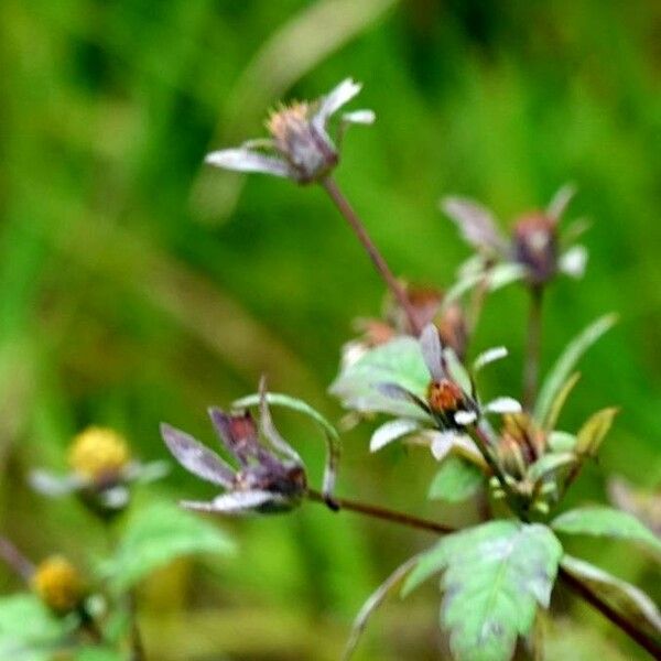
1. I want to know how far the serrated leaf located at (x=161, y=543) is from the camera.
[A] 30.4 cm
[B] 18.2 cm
[A]
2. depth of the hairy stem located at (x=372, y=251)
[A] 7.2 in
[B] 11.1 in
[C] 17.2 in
[B]
